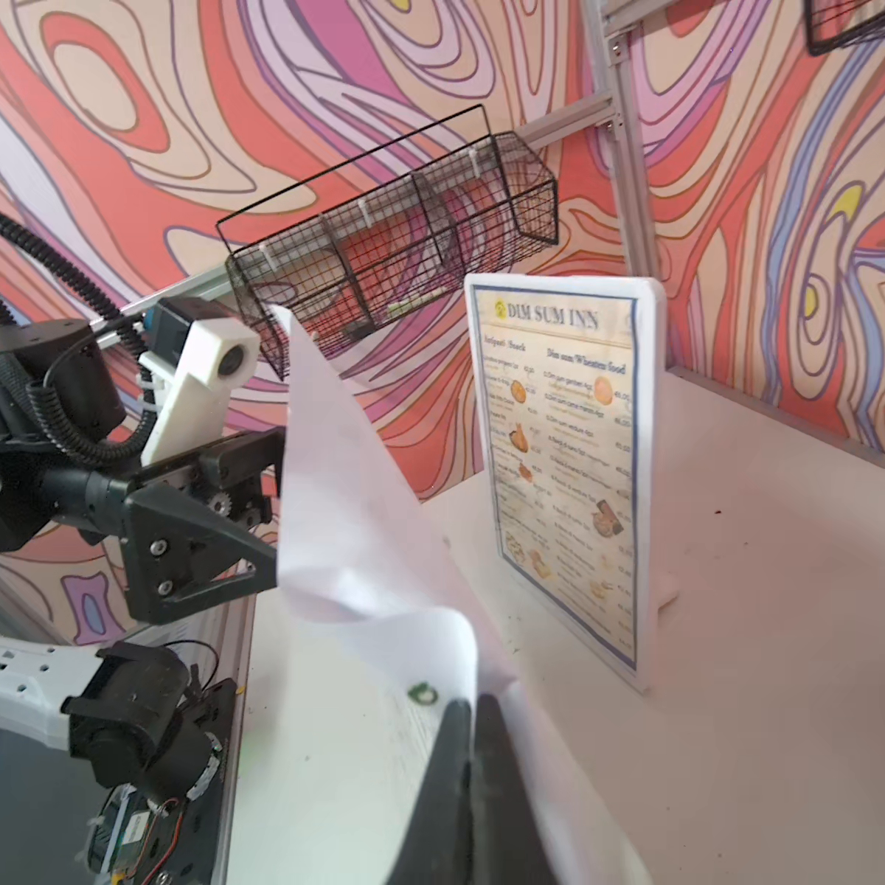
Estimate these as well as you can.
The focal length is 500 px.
For alignment with the small menu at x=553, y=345, would you move the gripper left or right?
A) right
B) left
A
please estimate depth for the small menu
A) 0.200 m
B) 0.103 m
C) 0.391 m
C
